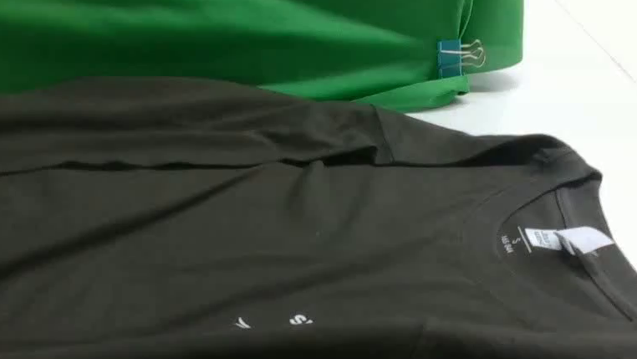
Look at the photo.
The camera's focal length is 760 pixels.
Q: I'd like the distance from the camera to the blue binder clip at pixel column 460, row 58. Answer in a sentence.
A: The blue binder clip at pixel column 460, row 58 sits about 676 mm away.
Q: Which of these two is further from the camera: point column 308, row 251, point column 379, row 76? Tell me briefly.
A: Point column 379, row 76, I'd say.
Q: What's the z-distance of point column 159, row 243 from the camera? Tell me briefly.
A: Approximately 491 mm.
